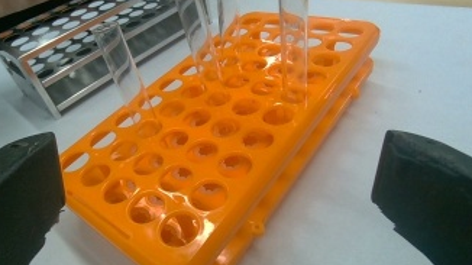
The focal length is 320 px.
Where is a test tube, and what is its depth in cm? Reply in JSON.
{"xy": [288, 16], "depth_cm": 16.7}
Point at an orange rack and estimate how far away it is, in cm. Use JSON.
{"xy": [177, 191], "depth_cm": 16.3}
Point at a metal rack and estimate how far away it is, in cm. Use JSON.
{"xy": [58, 38], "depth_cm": 29.9}
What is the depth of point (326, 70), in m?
0.209
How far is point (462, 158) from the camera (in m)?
0.068
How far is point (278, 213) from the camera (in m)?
0.195
